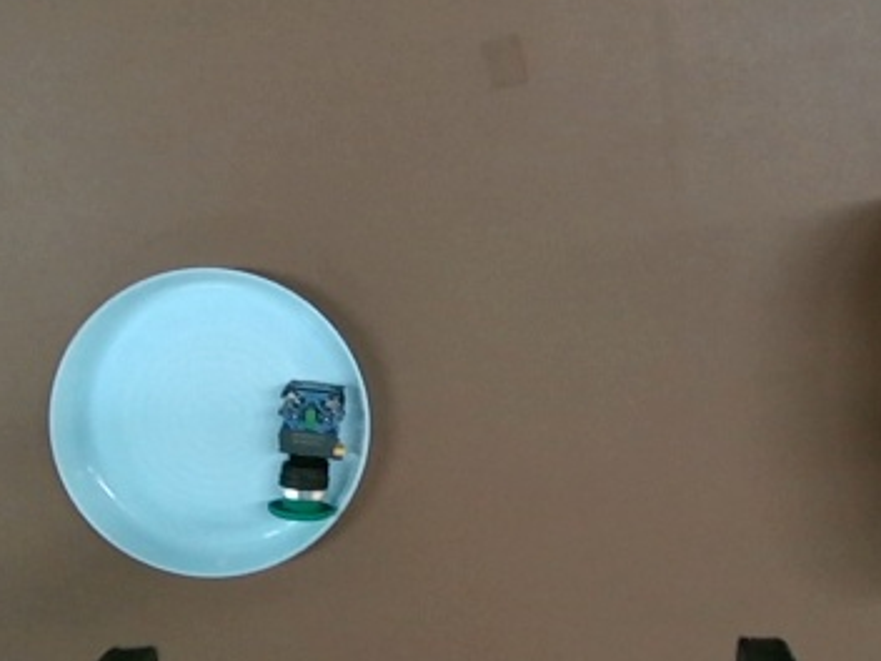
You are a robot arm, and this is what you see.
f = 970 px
How far is the blue plate at [171, 374] from where the picture was taken, in cm? Tell me briefly.
=> Relative to the camera, the blue plate at [171, 374] sits at a depth of 58.1 cm.
Would the blue plate at [171, 374] make it through a 8 cm-wide passage?
=> No
